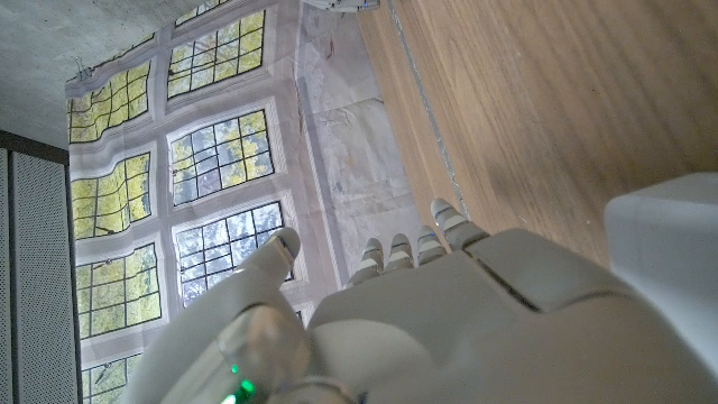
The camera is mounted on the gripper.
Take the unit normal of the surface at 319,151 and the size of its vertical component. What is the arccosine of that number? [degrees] 86 deg
